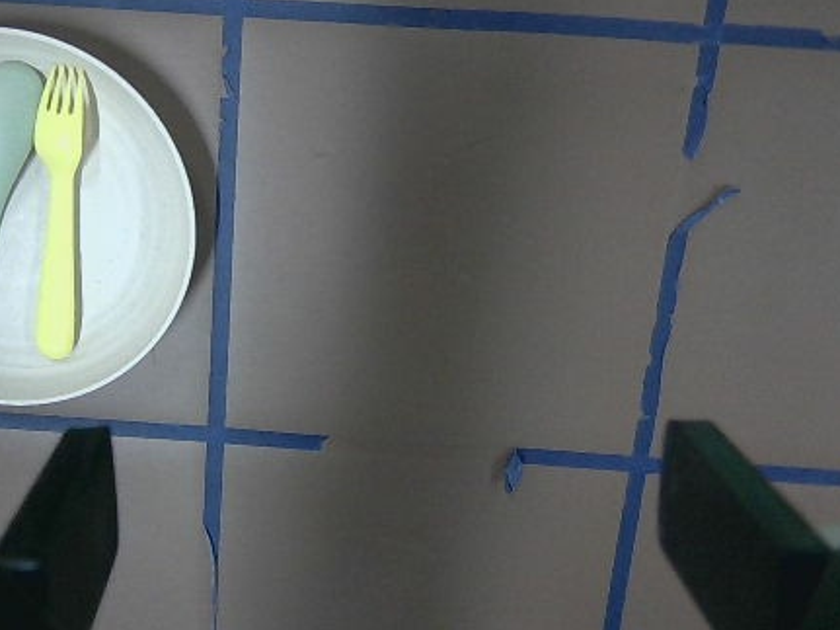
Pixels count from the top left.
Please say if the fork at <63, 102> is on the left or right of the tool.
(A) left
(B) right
A

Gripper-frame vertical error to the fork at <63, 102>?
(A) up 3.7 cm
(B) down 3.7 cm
A

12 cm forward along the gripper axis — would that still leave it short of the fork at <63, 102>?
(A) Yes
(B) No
A

